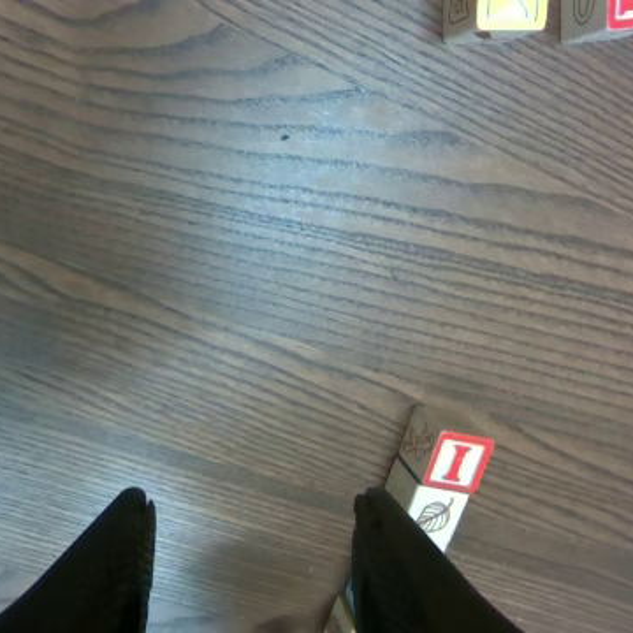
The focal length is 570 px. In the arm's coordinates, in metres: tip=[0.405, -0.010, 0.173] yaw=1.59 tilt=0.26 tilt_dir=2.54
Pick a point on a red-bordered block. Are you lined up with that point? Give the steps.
Red-bordered block: pixel (461, 456)
Where the gripper would land: (187, 296)
Offset right in the image ≈ 0.129 m
Offset up in the image ≈ -0.075 m
Image right, in the arm's axes = (cos(yaw), sin(yaw)) = (cos(1.59), sin(1.59)) = (-0.019, 1.000)
Image up, in the arm's axes = (-sin(yaw), cos(yaw)) = (-1.000, -0.019)
Move = offset right · image right + offset up · image up = 0.129 · (-0.019, 1.000) + (-0.075) · (-1.000, -0.019) = (0.073, 0.130) m
New position = tip + move = (0.405, -0.010) + (0.073, 0.130) = (0.478, 0.120) m
Distance to move = √(0.073² + 0.130²) = 0.149 m
Lined up (within 0.02 m)? 0.149 ≥ 0.02, so no
